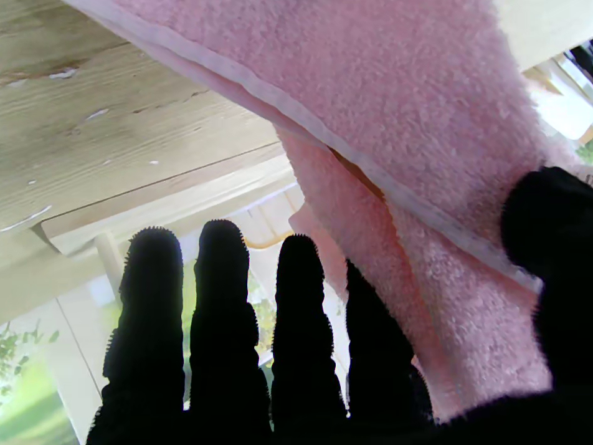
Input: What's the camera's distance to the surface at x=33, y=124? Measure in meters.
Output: Its depth is about 0.177 metres.
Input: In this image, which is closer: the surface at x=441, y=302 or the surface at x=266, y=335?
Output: The surface at x=441, y=302 is in front.
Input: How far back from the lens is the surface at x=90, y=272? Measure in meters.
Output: The camera is 0.448 metres from the surface at x=90, y=272.
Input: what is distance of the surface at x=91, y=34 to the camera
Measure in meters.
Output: Around 0.149 metres.
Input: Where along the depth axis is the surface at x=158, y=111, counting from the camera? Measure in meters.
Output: About 0.217 metres.
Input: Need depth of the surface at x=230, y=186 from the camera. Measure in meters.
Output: I'd say 0.369 metres.
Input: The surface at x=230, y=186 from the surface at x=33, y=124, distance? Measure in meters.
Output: approx 0.202 metres
